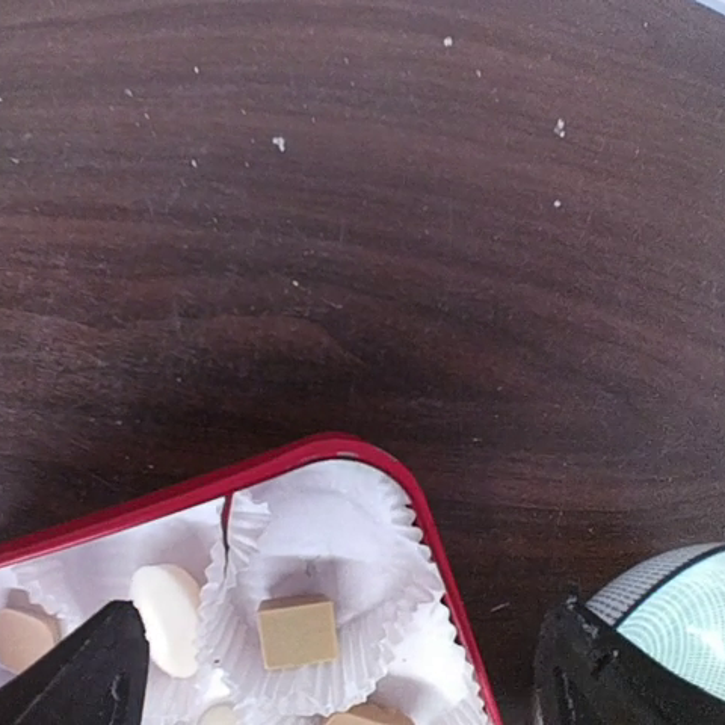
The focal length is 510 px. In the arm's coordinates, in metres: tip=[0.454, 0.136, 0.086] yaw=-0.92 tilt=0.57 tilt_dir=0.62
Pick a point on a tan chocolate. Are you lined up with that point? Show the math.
Tan chocolate: pixel (296, 626)
Going straight down, the gripper lands at: (336, 565)
Offset right in the picture ≈ -0.012 m
Offset up in the picture ≈ -0.017 m
Picture right, in the arm's axes = (cos(yaw), sin(yaw)) = (cos(-0.92), sin(-0.92)) = (0.606, -0.796)
Picture up, in the arm's axes = (-sin(yaw), cos(yaw)) = (0.796, 0.606)
Move = offset right × picture right + offset up × picture up = -0.012 × (0.606, -0.796) + (-0.017) × (0.796, 0.606) = (-0.021, -0.001) m
Goal = tip + move = (0.454, 0.136) + (-0.021, -0.001) = (0.433, 0.135) m
Distance to move = √((-0.021)² + (-0.001)²) = 0.021 m
Lined up (within 0.02 m)? 0.021 ≥ 0.02, so no
